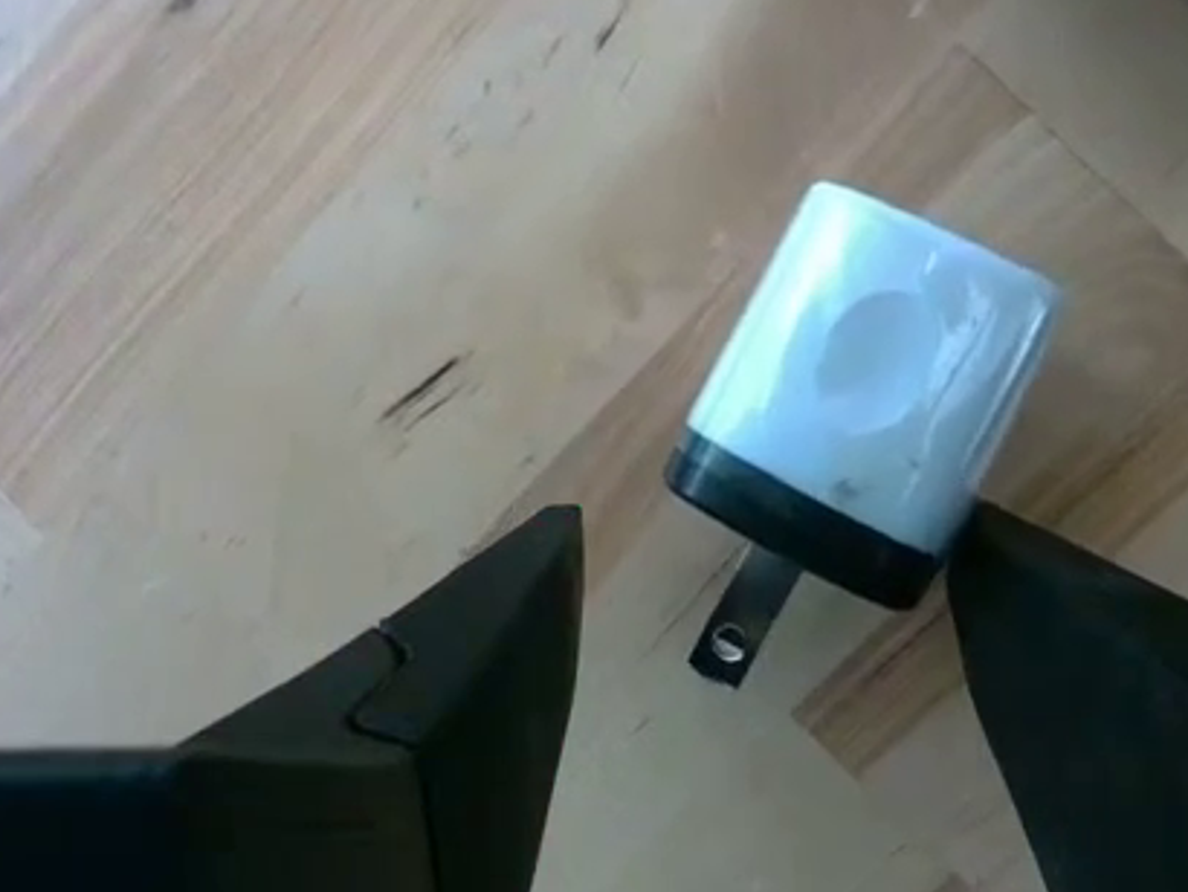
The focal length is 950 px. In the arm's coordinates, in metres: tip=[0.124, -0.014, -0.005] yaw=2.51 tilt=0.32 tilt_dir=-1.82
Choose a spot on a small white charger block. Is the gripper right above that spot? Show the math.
Small white charger block: pixel (867, 380)
Where the gripper would land: (786, 552)
Gap right in the image ~ 0.008 m
Gap up in the image ~ 0.022 m
Image right, in the arm's axes = (cos(yaw), sin(yaw)) = (cos(2.51), sin(2.51)) = (-0.807, 0.590)
Image up, in the arm's axes = (-sin(yaw), cos(yaw)) = (-0.590, -0.807)
Move = gap right * image right + gap up * image up = 0.008 * (-0.807, 0.590) + 0.022 * (-0.590, -0.807) = (-0.019, -0.013) m
Target = tip + move = (0.124, -0.014) + (-0.019, -0.013) = (0.105, -0.027) m
Distance to move = sqrt((-0.019)**2 + (-0.013)**2) = 0.023 m
Lined up (within 0.02 m)? 0.023 >= 0.02, so no
